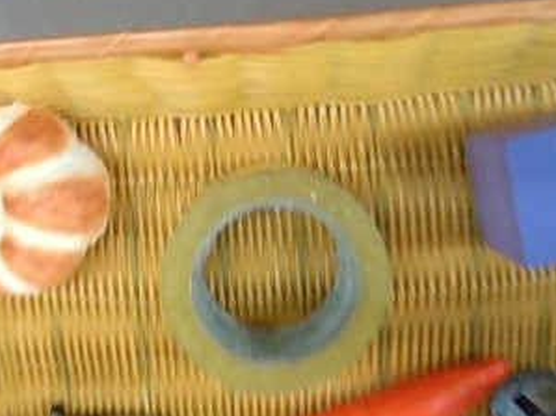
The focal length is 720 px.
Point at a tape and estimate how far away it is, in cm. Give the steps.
Location: (251, 357)
Edges: (162, 279), (389, 279)
Span in pixels = 389 - 162 = 227 px
Actual span ≈ 10.9 cm
Depth = focal length × actual span / span in pixels = 720 × 10.9 / 227 = 34.6 cm
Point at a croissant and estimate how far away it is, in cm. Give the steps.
Location: (49, 184)
Edges: (24, 104), (38, 293)
Span in pixels = √((38 - 24)² + (293 - 104)²) = 190 px
Actual span ≈ 9.5 cm
Depth = focal length × actual span / span in pixels = 720 × 9.5 / 190 = 36.0 cm
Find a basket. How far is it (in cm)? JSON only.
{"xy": [367, 101], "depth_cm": 37.4}
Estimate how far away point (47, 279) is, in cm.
36.6
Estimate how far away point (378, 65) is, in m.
0.339
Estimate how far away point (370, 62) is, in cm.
33.6
